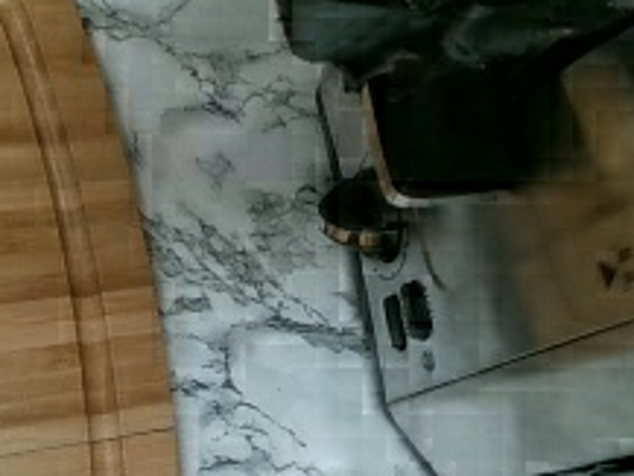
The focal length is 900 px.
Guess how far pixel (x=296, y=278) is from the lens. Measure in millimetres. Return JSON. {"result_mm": 309}
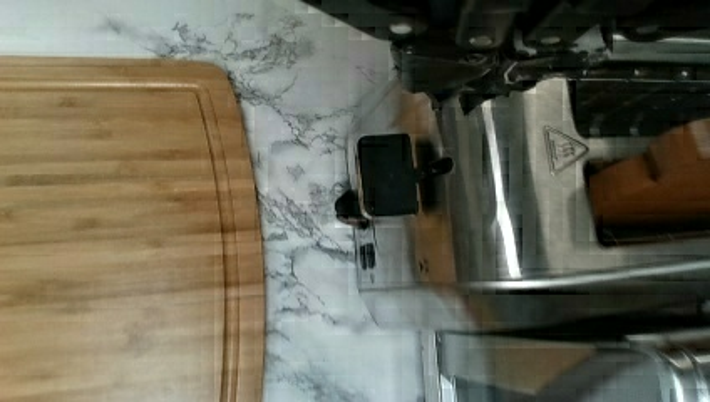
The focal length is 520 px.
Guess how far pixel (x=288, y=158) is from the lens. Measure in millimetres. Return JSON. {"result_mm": 390}
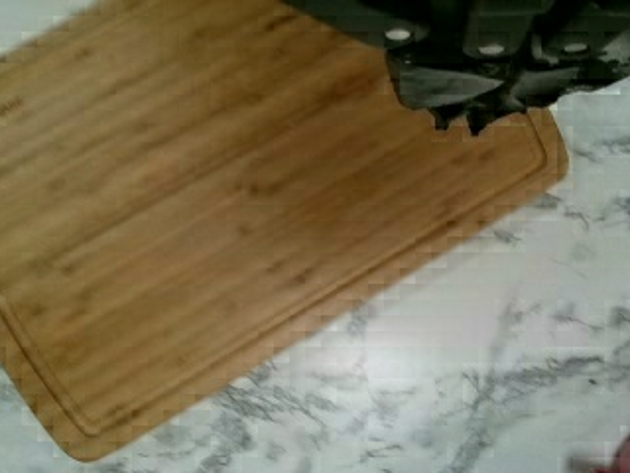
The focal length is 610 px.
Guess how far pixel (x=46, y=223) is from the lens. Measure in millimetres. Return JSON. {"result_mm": 435}
